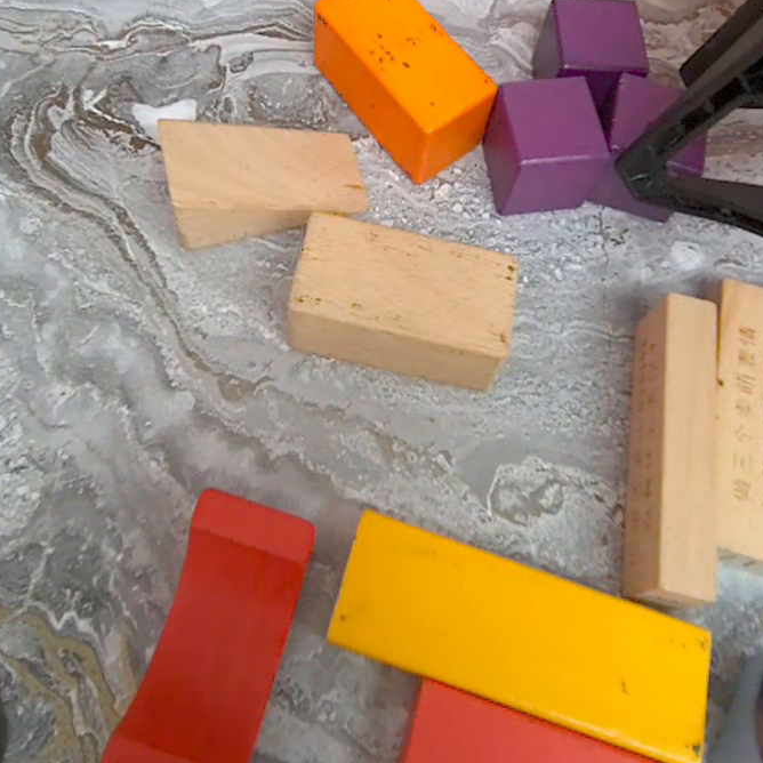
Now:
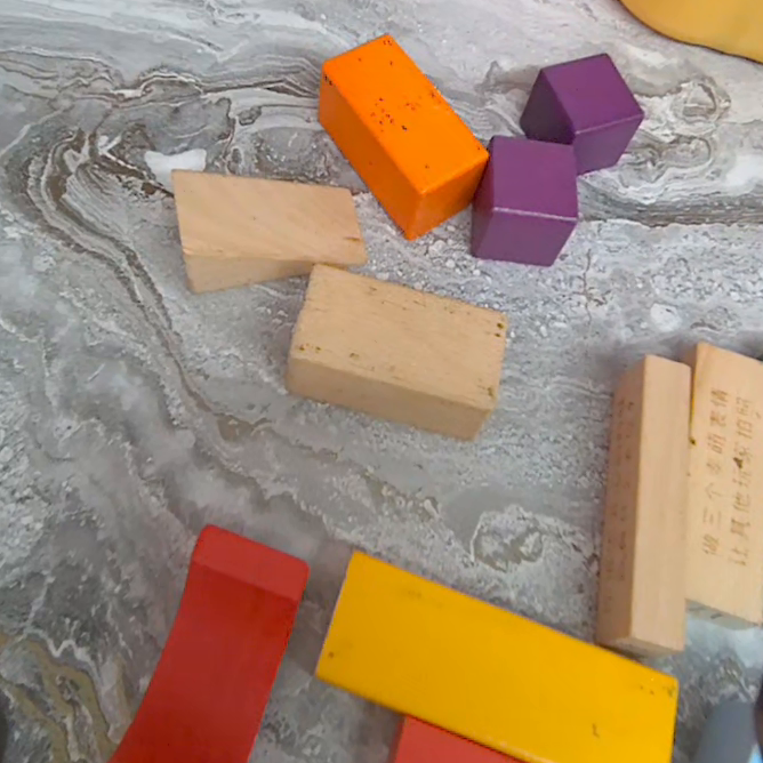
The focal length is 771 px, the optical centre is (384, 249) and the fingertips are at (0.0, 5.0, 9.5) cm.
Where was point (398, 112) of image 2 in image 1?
[398, 48]
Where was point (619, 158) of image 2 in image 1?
[636, 89]
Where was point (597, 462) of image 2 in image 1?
[619, 408]
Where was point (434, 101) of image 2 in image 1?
[436, 34]
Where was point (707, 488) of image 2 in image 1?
[737, 431]
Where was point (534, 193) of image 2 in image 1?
[545, 132]
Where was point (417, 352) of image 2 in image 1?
[424, 300]
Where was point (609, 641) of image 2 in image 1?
[636, 594]
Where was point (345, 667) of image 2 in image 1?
[358, 630]
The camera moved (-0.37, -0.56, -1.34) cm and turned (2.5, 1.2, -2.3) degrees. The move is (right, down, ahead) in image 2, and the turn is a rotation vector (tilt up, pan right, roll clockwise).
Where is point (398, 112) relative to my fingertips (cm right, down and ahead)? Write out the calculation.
In image 1: (398, 48)
Lens distortion: small, but non-square pixels can throw off triangulation
Estimated depth ≈ 25.9 cm
Right of the camera ≈ 0.5 cm
Down from the camera ≈ -4.3 cm
From the fingertips = (right, down, depth) - fingertips = (0.5, -4.3, 25.9) - (0.0, 5.0, 9.5) = (0.5, -9.3, 16.4) cm
Between the fingers? no
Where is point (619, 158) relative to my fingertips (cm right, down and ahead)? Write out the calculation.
In image 1: (636, 89)
Lens distortion: small, but non-square pixels can throw off triangulation
Estimated depth ≈ 28.6 cm
Right of the camera ≈ 8.7 cm
Down from the camera ≈ -3.2 cm
From the fingertips = (right, down, depth) - fingertips = (8.7, -3.2, 28.6) - (0.0, 5.0, 9.5) = (8.7, -8.2, 19.1) cm
Between the fingers? no
